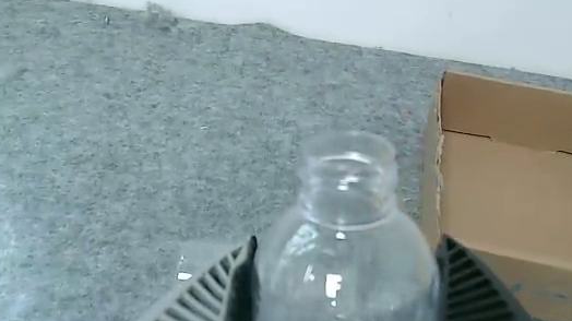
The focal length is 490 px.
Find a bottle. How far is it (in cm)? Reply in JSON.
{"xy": [346, 290], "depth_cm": 10.6}
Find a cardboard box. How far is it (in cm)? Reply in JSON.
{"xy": [549, 181], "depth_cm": 39.4}
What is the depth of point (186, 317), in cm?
9.7
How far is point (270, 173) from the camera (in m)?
0.36
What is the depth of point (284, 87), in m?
0.43
